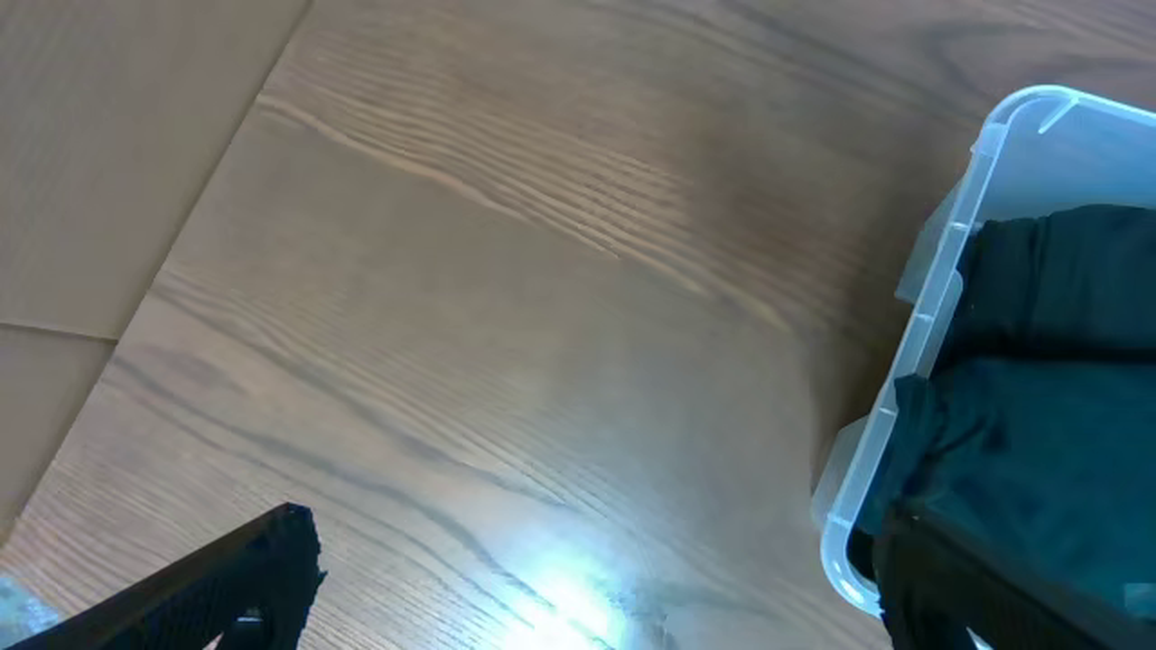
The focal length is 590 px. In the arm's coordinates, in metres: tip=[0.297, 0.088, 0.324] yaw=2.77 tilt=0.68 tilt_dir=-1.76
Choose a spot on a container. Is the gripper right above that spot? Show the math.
Container: at (1066, 143)
Going straight down, the gripper lands at: (644, 469)
Gap right in the image ≈ 0.237 m
Gap up in the image ≈ 0.182 m
Image right, in the arm's axes = (cos(yaw), sin(yaw)) = (cos(2.77), sin(2.77)) = (-0.932, 0.363)
Image up, in the arm's axes = (-sin(yaw), cos(yaw)) = (-0.363, -0.932)
Move = gap right * image right + gap up * image up = 0.237 * (-0.932, 0.363) + 0.182 * (-0.363, -0.932) = (-0.287, -0.084) m
New position = tip + move = (0.297, 0.088) + (-0.287, -0.084) = (0.010, 0.004) m
Distance to move = sqrt((-0.287)^2 + (-0.084)^2) = 0.299 m
Lined up (within 0.02 m)? 0.299 >= 0.02, so no
